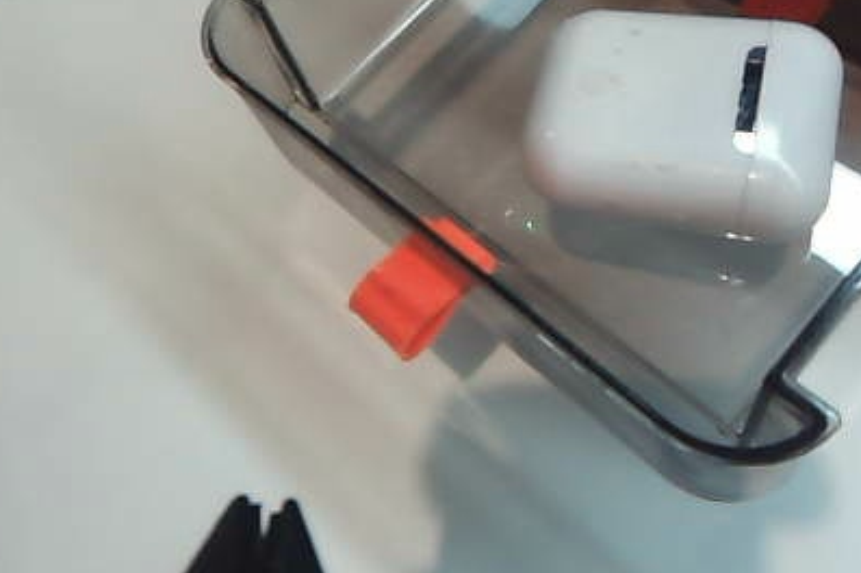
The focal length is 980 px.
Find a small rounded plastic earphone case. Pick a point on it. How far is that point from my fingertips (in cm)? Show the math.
Where the fingertips would meet: pixel (269, 541), depth: about 9.6 cm
Small rounded plastic earphone case: pixel (686, 133), depth: about 17.8 cm
Forward = object depth - fingertip depth = 17.8 - 9.6 = 8.2 cm
Right of the fingertips: about 6.7 cm
Down from the fingertips: about -4.1 cm
Straight-line distance = sqrt(forward^2 + right^2 + down^2) = sqrt(8.2^2 + 6.7^2 + (-4.1)^2) = 11.4 cm
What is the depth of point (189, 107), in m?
0.31
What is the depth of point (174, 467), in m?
0.25
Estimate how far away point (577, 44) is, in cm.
19.5
